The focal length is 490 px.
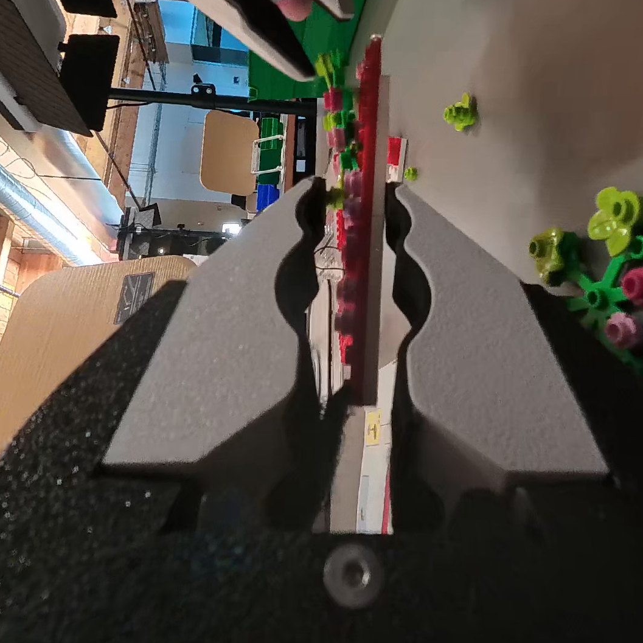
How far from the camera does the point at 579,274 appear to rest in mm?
118

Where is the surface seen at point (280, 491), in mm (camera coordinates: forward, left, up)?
(102, 7, -31)

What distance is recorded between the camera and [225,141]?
1983 millimetres

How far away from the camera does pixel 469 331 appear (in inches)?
3.31

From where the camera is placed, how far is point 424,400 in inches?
2.93

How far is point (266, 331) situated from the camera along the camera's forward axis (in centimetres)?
8.6

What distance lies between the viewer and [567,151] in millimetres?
125

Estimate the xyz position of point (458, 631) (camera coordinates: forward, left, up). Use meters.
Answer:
(0.051, -0.013, -0.028)

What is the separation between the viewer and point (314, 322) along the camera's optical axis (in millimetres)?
630

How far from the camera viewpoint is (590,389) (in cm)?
7.5

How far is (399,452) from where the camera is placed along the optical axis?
82 millimetres
